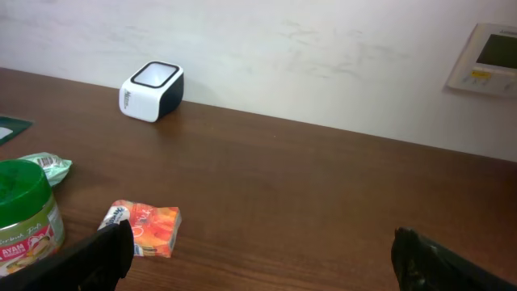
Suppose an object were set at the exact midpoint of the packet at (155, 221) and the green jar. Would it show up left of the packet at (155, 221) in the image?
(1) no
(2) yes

(2)

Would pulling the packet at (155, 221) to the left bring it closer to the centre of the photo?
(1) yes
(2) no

(2)

